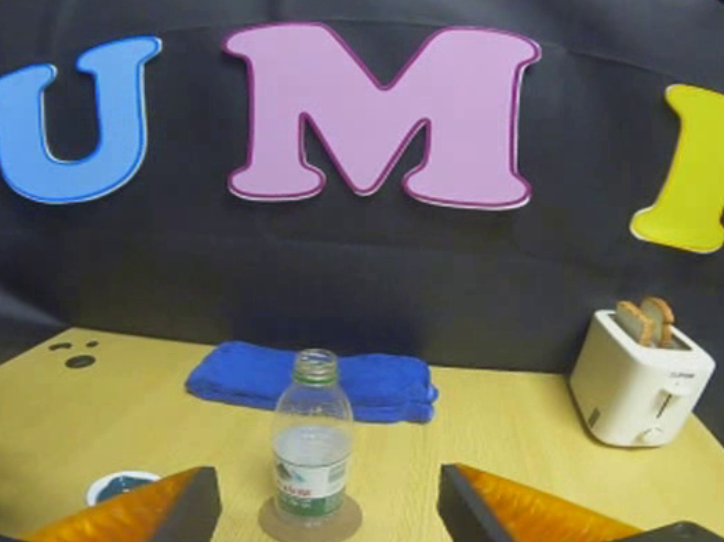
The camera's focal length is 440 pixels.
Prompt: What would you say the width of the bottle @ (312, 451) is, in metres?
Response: Something like 0.059m.

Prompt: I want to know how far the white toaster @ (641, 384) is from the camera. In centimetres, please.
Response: Looks like 44.0cm.

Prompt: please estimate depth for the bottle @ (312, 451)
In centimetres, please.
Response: Approximately 31.5cm.

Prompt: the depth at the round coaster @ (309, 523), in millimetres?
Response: 372mm from the camera.

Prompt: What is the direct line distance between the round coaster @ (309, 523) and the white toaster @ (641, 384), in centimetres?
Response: Approximately 43.2cm.

